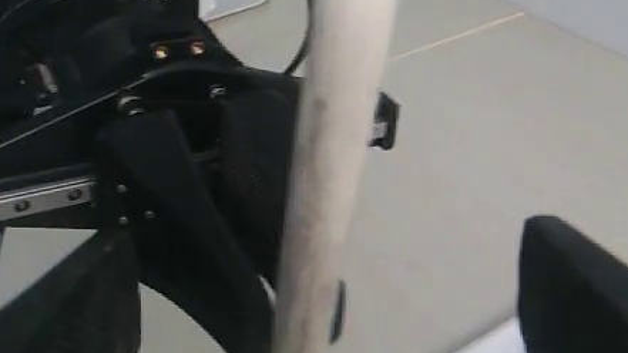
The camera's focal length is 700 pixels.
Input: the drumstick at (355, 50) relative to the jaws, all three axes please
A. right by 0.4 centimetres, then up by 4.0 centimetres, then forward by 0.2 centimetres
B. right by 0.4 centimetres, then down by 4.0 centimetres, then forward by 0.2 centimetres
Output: A
